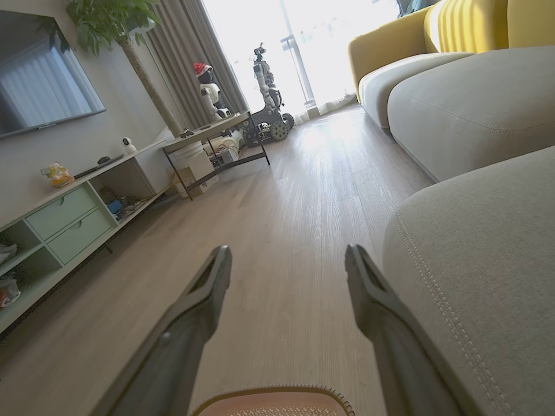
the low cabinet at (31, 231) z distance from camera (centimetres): 144.4
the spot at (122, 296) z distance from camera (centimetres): 139.3
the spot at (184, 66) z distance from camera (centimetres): 377.5
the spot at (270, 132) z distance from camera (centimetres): 344.9
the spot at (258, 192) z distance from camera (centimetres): 196.3
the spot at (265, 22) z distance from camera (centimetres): 364.0
